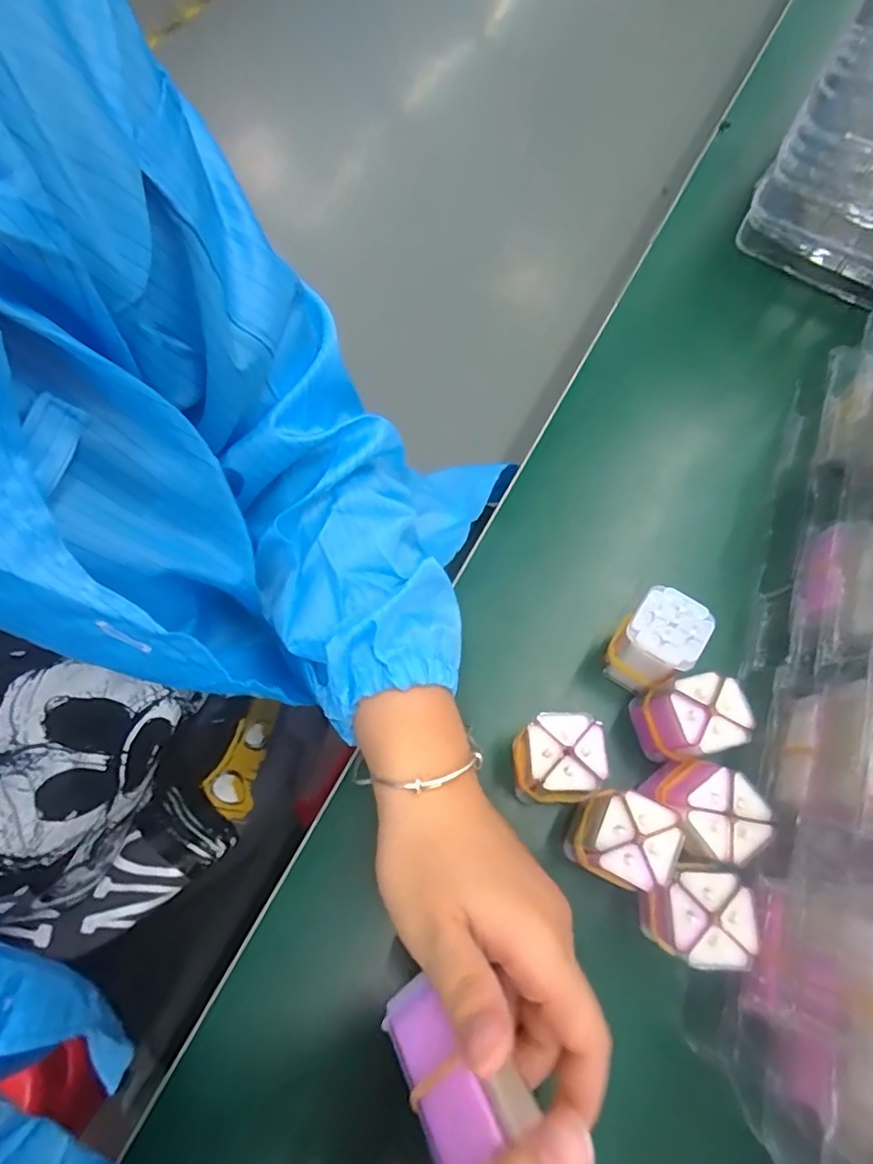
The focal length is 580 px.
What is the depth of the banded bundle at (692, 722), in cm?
28.5
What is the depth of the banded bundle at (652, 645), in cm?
30.2
